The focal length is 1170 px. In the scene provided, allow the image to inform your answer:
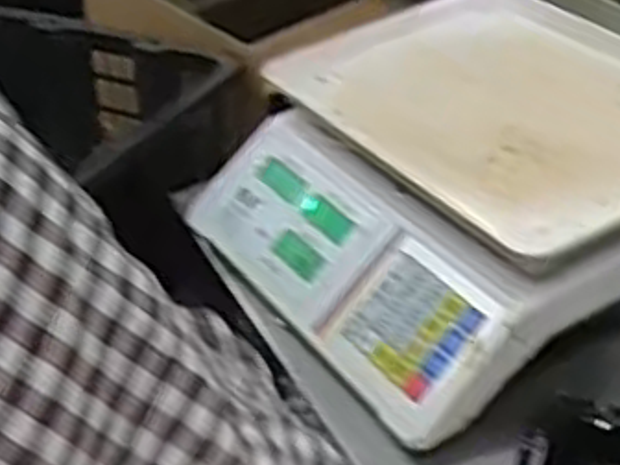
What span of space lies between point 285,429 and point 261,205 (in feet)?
1.454

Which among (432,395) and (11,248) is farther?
(432,395)

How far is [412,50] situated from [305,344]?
0.811 ft

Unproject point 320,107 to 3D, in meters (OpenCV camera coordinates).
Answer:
(0.008, -0.094, 0.888)

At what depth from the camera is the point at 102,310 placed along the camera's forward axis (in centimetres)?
39.4

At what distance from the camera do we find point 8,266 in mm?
371

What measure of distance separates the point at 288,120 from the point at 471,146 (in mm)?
171

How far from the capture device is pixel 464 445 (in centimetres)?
70.3

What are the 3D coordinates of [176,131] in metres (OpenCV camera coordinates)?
(-0.116, -0.087, 1.020)

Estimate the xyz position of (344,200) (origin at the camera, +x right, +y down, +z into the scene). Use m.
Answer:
(0.025, -0.023, 0.844)

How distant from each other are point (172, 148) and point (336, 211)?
0.790ft

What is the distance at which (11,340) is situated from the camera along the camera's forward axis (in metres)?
0.368

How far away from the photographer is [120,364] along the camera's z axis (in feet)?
1.311

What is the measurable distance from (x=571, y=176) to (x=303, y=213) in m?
0.206

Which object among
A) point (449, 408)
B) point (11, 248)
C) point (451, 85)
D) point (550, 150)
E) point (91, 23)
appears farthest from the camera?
point (91, 23)

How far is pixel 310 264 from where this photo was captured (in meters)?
0.827

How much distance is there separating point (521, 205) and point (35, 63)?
749 millimetres

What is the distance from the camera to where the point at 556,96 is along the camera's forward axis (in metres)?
0.819

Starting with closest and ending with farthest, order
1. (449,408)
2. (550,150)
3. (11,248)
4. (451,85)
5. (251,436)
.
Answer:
(11,248)
(251,436)
(449,408)
(550,150)
(451,85)

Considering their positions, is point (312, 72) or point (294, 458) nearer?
point (294, 458)

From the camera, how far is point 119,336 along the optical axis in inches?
15.72

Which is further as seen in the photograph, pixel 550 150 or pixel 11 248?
pixel 550 150

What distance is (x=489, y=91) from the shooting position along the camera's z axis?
2.765 ft
